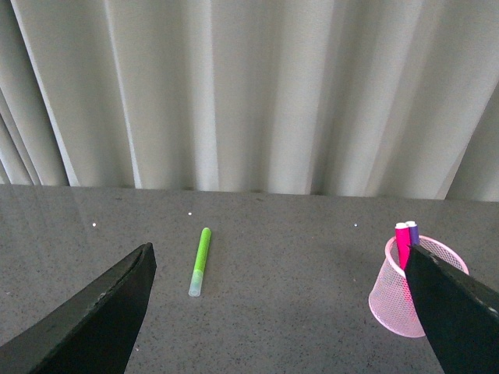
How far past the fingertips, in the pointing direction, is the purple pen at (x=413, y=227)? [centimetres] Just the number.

23.5

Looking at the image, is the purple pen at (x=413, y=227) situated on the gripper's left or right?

right

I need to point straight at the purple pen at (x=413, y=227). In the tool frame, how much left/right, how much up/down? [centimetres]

right: 19.7 / down: 16.4

